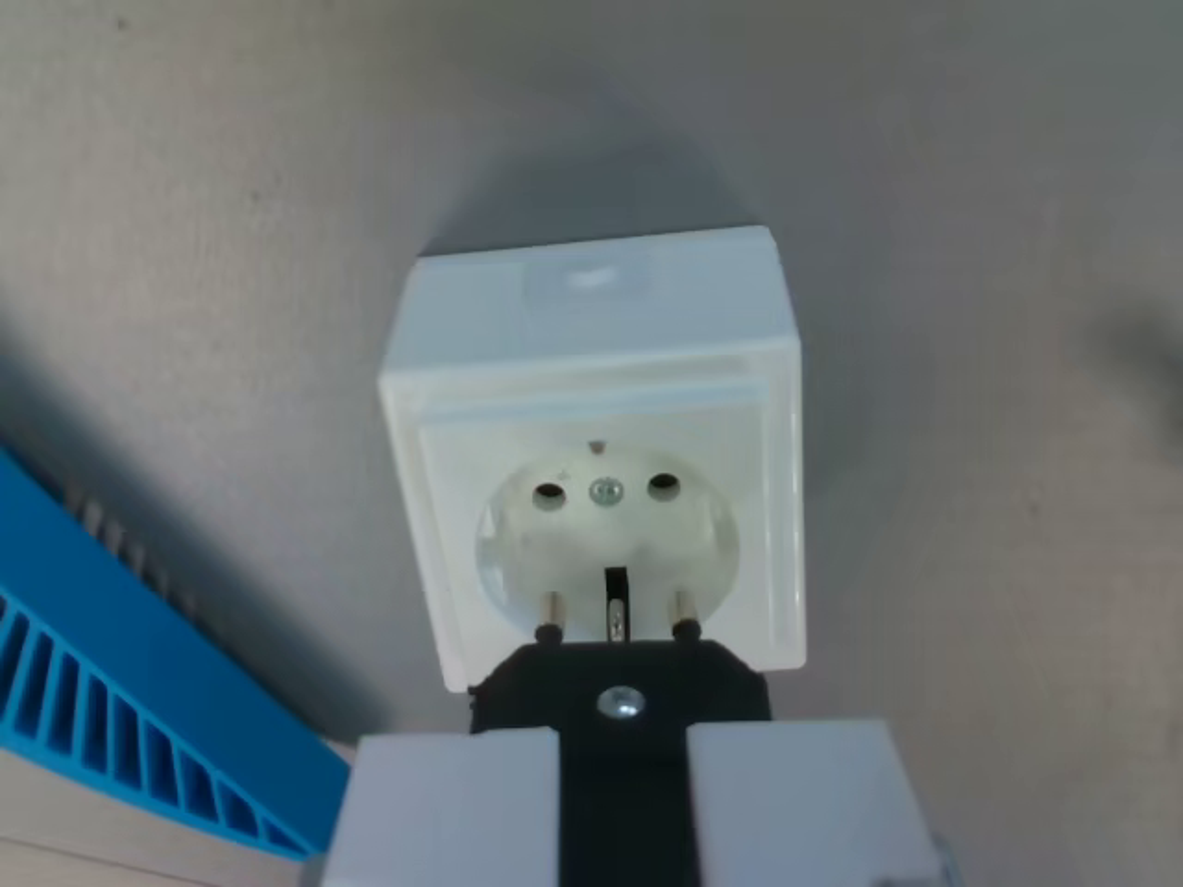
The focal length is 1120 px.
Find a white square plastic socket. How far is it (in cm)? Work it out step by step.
Location: (594, 398)
Opposite edges: (398, 472), (798, 446)
Span in pixels = sqrt((798 - 398)^2 + (472 - 446)^2) = 401 px
Physical span ≈ 5.8 cm
Distance from the camera = focal length * physical span / span in pixels = 1120 * 5.8 / 401 = 16.2 cm
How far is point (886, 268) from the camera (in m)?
0.198
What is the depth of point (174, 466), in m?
0.219
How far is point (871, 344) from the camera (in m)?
0.206
